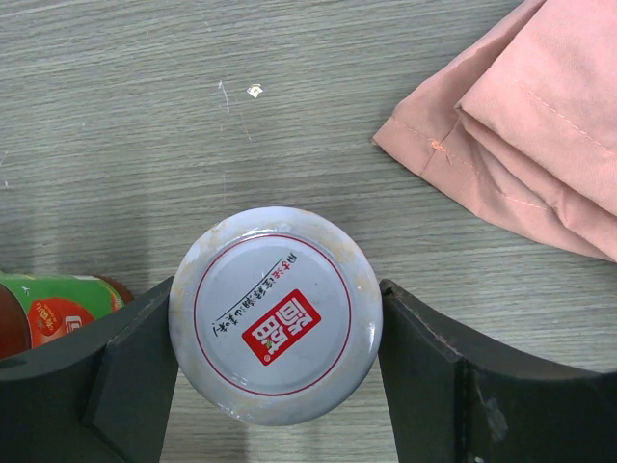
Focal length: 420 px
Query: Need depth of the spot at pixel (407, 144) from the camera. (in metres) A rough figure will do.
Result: That's 0.20 metres.
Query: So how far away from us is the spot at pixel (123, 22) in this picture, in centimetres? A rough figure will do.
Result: About 24 centimetres from the camera.
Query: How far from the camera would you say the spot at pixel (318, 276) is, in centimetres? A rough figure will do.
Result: That's 11 centimetres.
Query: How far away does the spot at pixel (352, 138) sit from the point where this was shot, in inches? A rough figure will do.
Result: Maybe 9 inches.
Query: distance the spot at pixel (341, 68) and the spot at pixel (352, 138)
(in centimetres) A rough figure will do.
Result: Straight line: 4 centimetres.
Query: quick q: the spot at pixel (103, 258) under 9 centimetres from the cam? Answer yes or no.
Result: no
